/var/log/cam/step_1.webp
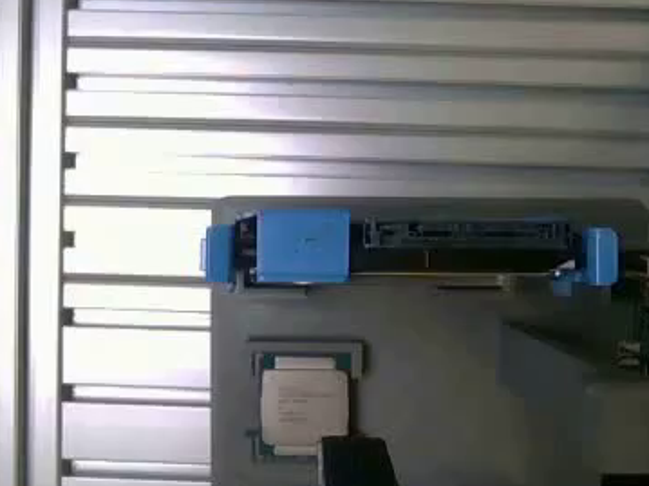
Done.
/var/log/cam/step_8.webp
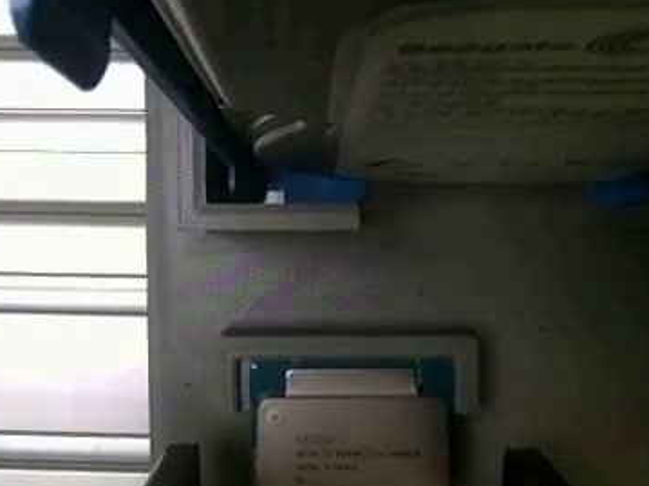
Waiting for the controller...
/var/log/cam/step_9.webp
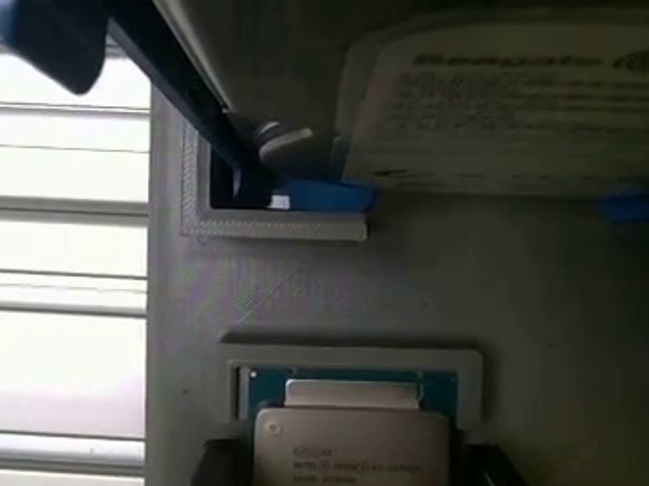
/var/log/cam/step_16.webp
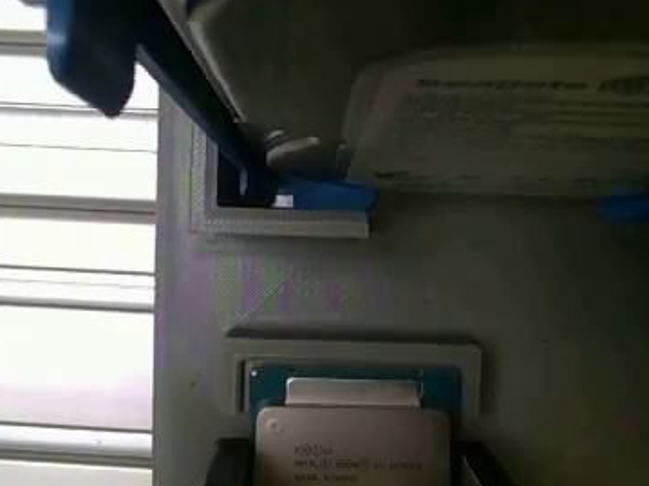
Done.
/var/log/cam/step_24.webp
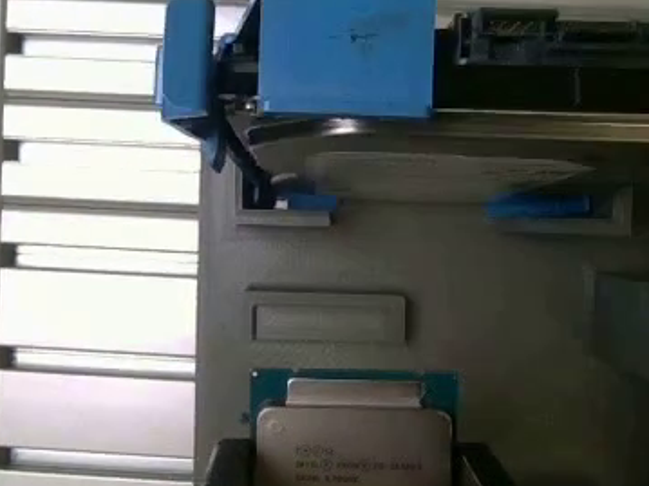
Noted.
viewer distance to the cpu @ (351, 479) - 14.3 cm
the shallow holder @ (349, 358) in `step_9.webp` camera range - 15.4 cm
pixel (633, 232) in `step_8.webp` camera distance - 16.7 cm
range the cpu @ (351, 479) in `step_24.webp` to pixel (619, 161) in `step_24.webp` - 8.4 cm
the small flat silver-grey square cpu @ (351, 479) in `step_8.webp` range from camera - 15.3 cm
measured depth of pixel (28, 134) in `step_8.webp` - 17.1 cm
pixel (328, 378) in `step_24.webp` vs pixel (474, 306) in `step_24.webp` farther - Pixel (474, 306) in `step_24.webp`
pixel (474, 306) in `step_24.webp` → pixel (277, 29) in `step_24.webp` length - 17.5 cm
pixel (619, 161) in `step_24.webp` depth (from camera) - 14.5 cm
